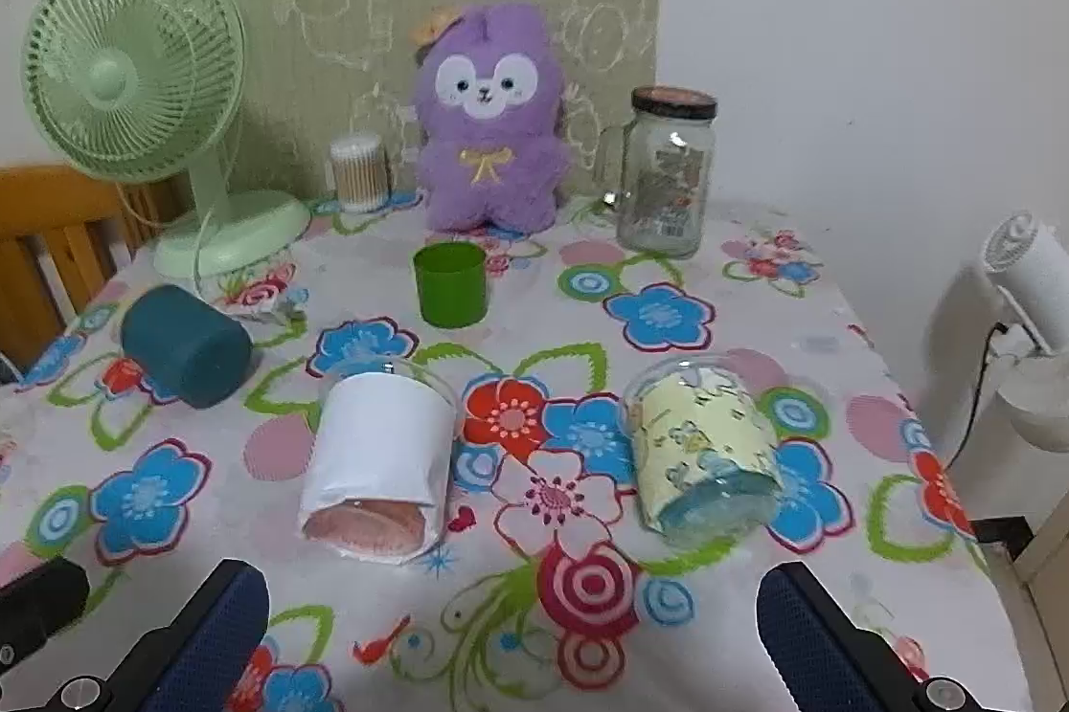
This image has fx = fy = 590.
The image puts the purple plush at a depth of 47 cm.
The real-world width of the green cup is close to 5 cm.
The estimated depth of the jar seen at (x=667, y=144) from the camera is 44 cm.
